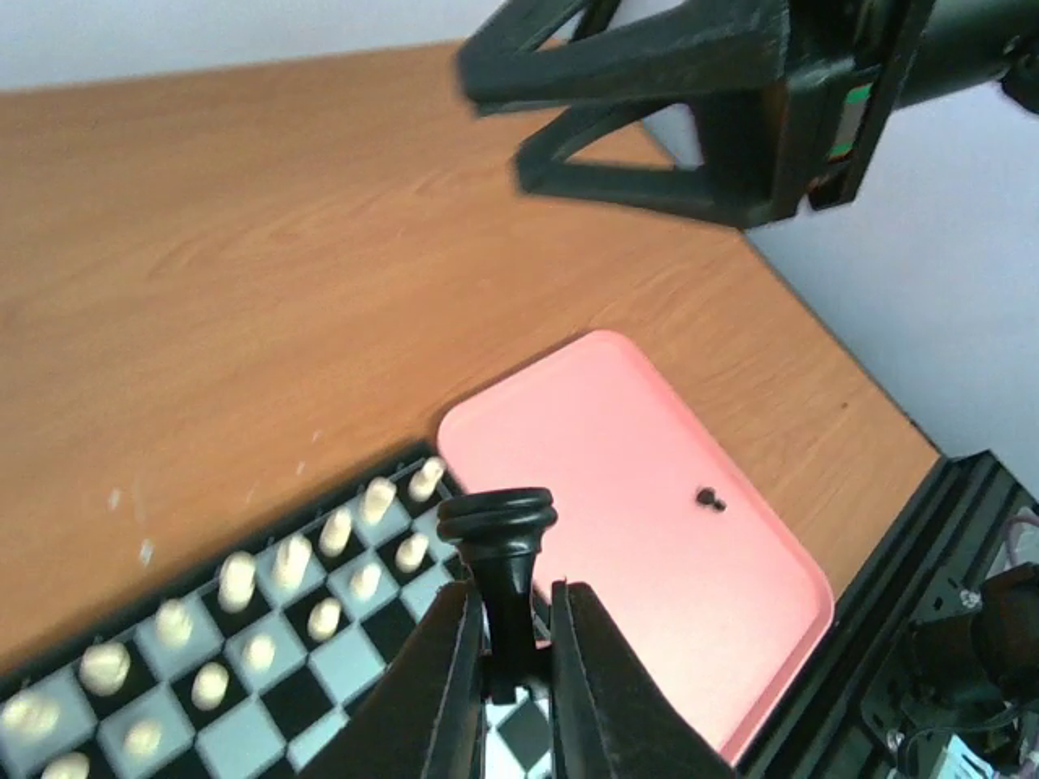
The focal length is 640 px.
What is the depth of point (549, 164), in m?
0.205
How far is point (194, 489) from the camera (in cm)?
38.7
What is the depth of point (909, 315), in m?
0.719
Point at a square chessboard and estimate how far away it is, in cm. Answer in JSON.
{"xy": [280, 713], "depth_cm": 33.1}
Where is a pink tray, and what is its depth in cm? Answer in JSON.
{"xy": [719, 601], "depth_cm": 48.5}
